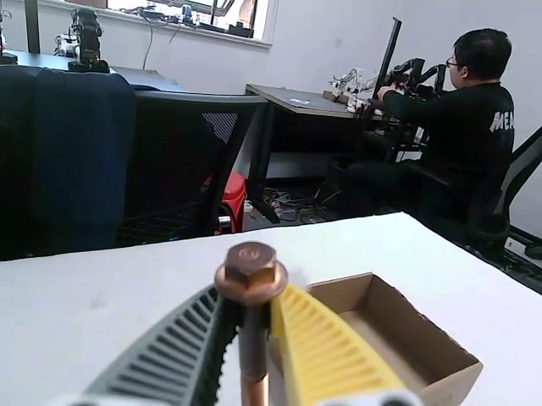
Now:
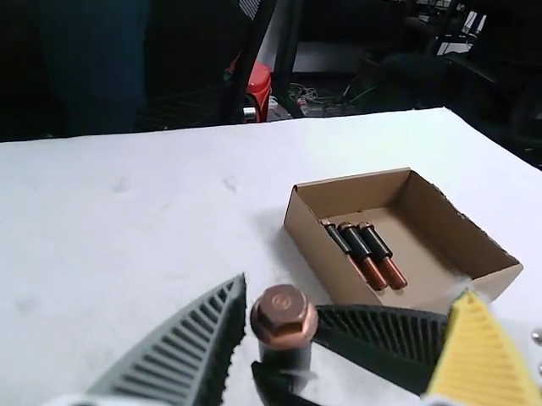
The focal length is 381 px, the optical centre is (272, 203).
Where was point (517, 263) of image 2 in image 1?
[476, 362]
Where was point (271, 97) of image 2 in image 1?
[246, 202]
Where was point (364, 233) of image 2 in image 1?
hidden
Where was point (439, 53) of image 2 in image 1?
[397, 160]
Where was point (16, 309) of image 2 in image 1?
out of view
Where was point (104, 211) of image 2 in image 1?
[80, 330]
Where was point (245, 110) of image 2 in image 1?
[220, 219]
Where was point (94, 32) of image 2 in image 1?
[83, 162]
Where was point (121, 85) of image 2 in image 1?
[104, 205]
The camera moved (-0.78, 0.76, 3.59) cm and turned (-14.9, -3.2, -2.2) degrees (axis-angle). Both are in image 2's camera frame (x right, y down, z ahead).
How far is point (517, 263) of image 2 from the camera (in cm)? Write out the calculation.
Same point in image 1: (476, 362)
Lens distortion: small
Corrected for the turn = (476, 362) rotated by (14.9, 3.2, 2.2) degrees = (484, 265)
Parallax in x = 484 - 517 = -33 px
Pixels from centre = 484 - 272 = 212 px
Depth = (focal length × move right - pixels from centre × move ahead) / parallax = (381 × (-0.78) - 212 × 3.59) / (-33) = (-297.18 - 761.08) / (-33) = -1058.26 / (-33) = 32.1 cm
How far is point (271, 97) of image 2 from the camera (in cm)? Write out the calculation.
Same point in image 1: (246, 202)
Lens distortion: small
Corrected for the turn = (246, 202) rotated by (14.9, 3.2, 2.2) degrees = (269, 100)
Parallax in y = 100 - 97 = 3 px, too small to triangulate
Estimated depth ≈ 216.1 cm
